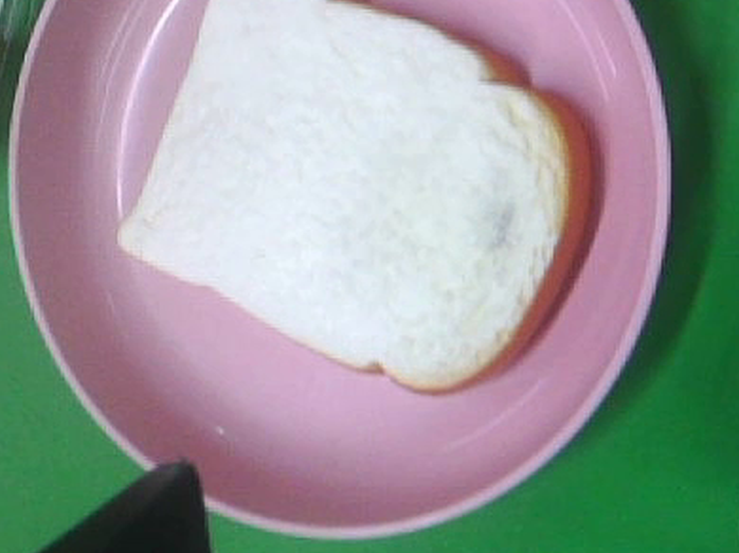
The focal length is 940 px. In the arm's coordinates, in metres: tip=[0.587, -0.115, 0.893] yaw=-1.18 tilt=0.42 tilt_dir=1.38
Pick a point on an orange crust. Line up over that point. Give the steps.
Orange crust: pixel (569, 252)
Going straight down, the gripper lands at: (694, 306)
Offset right in the image ≈ -0.033 m
Offset up in the image ≈ 0.016 m
Image right, in the arm's axes = (cos(yaw), sin(yaw)) = (cos(-1.18), sin(-1.18)) = (0.381, -0.925)
Image up, in the arm's axes = (-sin(yaw), cos(yaw)) = (0.925, 0.381)
Move = offset right × image right + offset up × image up = -0.033 × (0.381, -0.925) + 0.016 × (0.925, 0.381) = (0.002, 0.037) m
New position = tip + move = (0.587, -0.115) + (0.002, 0.037) = (0.589, -0.078) m
Distance to move = √(0.002² + 0.037²) = 0.037 m
Lined up before moving (within 0.02 m)? 0.037 ≥ 0.02, so no
